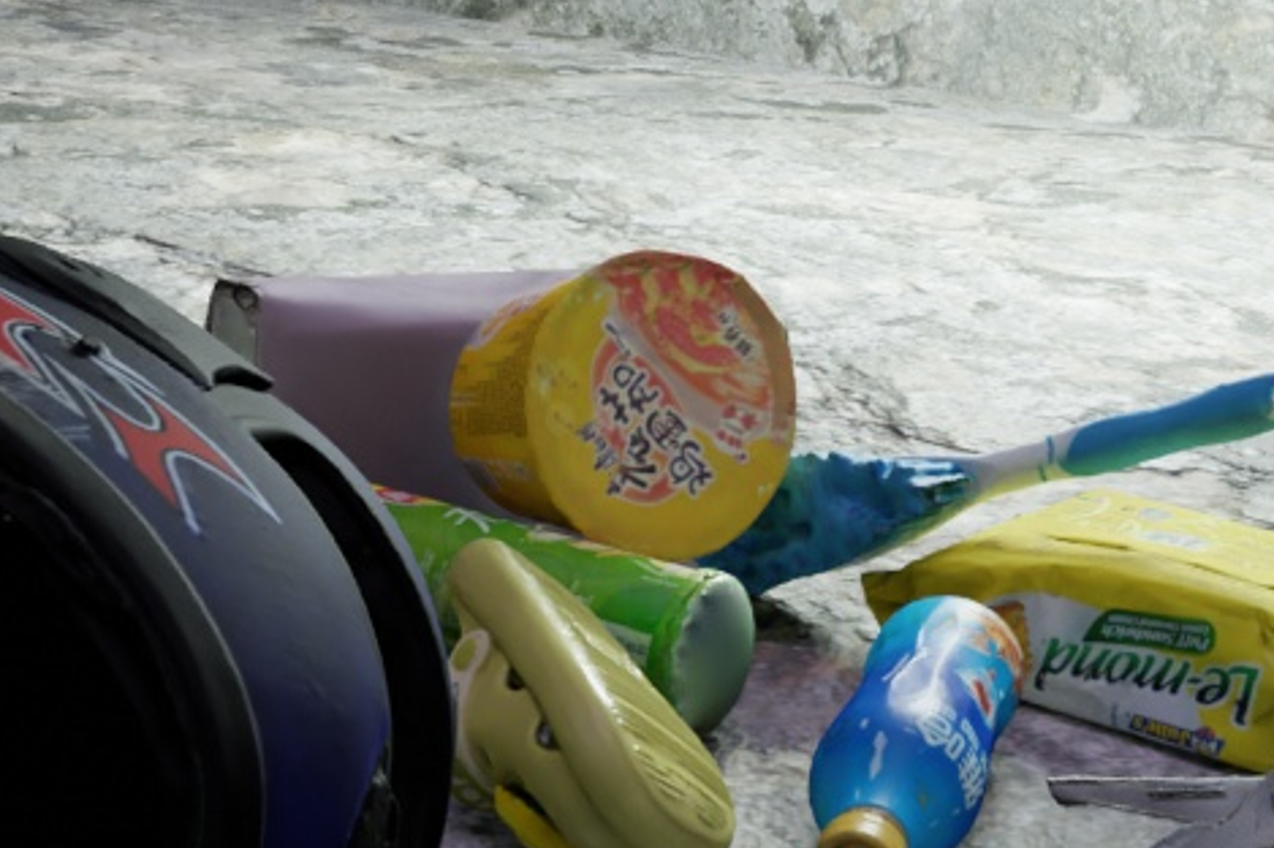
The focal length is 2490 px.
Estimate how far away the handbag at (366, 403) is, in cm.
120.2
